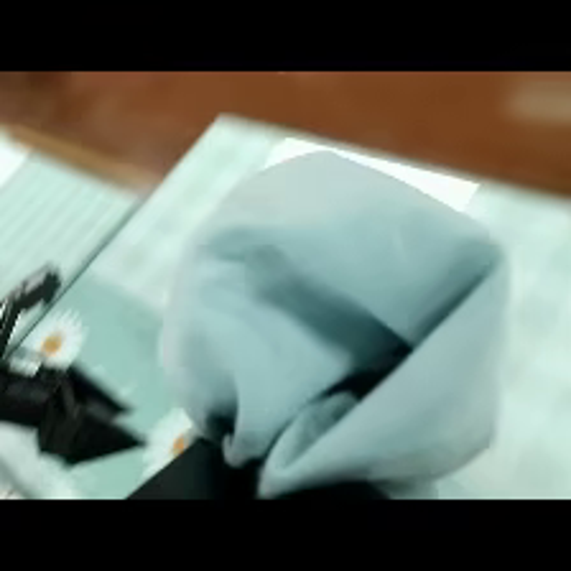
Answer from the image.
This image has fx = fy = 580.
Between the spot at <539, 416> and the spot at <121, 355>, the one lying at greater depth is the spot at <121, 355>.
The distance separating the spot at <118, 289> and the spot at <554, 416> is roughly 61.0 centimeters.
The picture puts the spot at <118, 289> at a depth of 89.4 centimeters.
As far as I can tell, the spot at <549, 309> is 60.2 centimeters from the camera.
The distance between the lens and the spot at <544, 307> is 60.6 centimeters.
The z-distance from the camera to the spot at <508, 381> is 58.4 centimeters.
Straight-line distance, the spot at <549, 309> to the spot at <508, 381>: 8.9 centimeters.
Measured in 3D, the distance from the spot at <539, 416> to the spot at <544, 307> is 12.0 centimeters.
